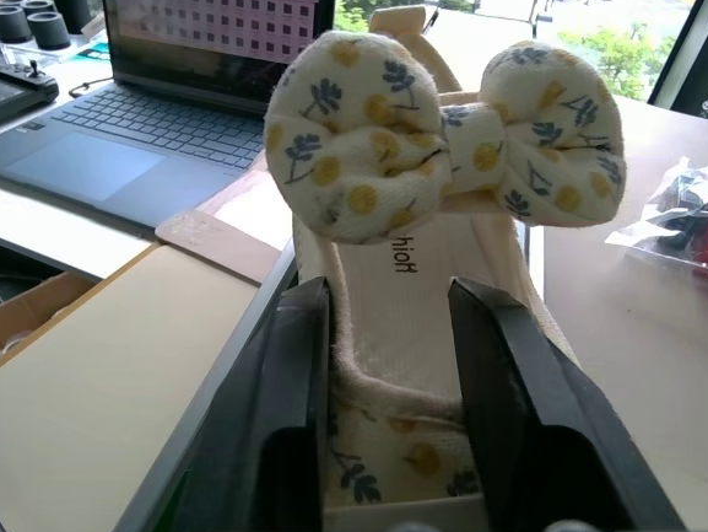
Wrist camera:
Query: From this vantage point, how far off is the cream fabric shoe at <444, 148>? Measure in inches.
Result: 3.4
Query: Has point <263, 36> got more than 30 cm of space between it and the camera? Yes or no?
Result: yes
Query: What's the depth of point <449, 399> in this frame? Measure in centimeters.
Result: 9.0
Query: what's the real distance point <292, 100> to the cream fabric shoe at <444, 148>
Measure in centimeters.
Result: 2.8
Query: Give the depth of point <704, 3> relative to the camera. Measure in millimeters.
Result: 681
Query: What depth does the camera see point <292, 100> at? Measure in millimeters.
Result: 82
